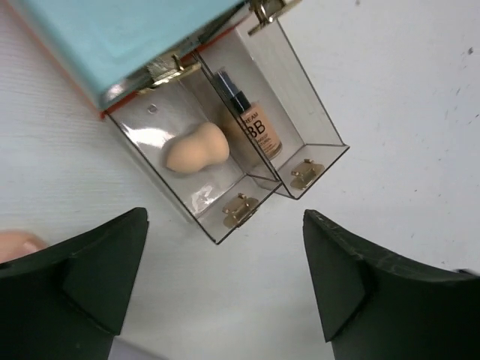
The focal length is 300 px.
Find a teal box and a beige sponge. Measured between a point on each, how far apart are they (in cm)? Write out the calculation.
Teal box: at (112, 37), depth ≈ 12.1 cm
Beige sponge: at (196, 148), depth ≈ 26.0 cm
Offset across the image ≈ 3.4 cm
Depth offset = 26.0 − 12.1 = 13.9 cm
Total distance = √(offset across the image² + depth offset²) = √(3.4² + 13.9²) = 14.3 cm
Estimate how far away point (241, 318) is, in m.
0.34
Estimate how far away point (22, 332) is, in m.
0.07
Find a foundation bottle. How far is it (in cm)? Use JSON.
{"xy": [255, 121], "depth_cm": 27.2}
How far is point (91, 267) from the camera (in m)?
0.10
